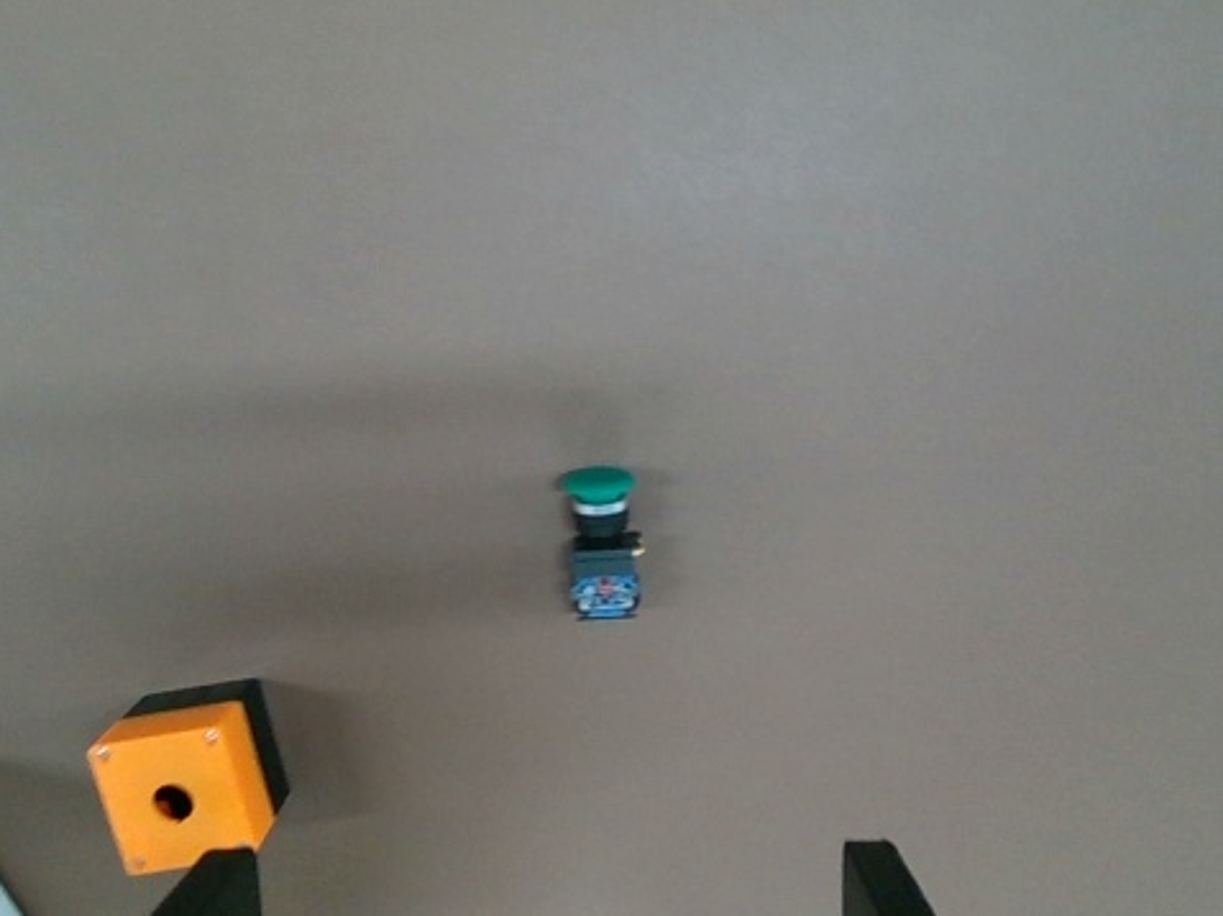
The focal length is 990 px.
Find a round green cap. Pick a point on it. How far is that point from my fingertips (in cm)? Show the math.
Where the fingertips would meet: at (552, 860), depth ≈ 16.4 cm
Round green cap: at (592, 484), depth ≈ 53.1 cm
Ahead = object depth − fingertip depth = 53.1 − 16.4 = 36.7 cm
Right of the fingertips ≈ -0.3 cm
Down from the fingertips ≈ -6.8 cm
Total distance = √(ahead² + right² + down²) = √(36.7² + (-0.3)² + (-6.8)²) = 37.3 cm
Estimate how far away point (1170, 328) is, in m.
0.533
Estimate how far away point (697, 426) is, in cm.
54.3
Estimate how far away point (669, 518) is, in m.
0.556
